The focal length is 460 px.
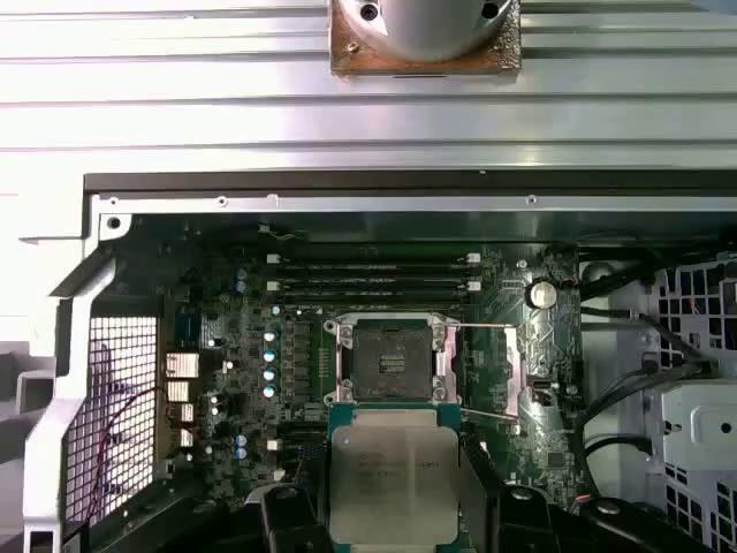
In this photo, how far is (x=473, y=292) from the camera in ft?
1.091

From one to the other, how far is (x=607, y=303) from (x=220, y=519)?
0.346 meters

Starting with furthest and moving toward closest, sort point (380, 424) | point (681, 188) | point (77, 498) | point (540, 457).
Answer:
point (540, 457)
point (77, 498)
point (681, 188)
point (380, 424)

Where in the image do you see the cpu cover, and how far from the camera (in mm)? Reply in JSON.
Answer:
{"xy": [489, 371], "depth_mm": 343}

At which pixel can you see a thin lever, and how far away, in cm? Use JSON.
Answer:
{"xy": [484, 326], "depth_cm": 34.3}

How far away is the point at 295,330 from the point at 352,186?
167 millimetres

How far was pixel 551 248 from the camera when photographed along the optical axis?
1.143ft

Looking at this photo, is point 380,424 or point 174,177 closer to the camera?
point 380,424

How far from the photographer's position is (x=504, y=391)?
0.342m

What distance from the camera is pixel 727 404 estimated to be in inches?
10.18

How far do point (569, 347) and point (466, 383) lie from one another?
0.082m

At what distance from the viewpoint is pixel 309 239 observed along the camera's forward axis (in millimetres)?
351

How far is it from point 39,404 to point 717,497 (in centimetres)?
46.9

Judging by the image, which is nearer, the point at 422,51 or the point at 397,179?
the point at 397,179

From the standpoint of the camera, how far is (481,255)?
13.72 inches

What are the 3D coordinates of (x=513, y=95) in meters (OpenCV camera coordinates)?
(0.123, -0.155, 0.379)

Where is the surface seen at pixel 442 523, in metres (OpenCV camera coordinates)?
(0.025, 0.079, 0.149)

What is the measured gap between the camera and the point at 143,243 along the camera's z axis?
0.794ft

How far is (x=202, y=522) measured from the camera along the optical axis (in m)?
0.098
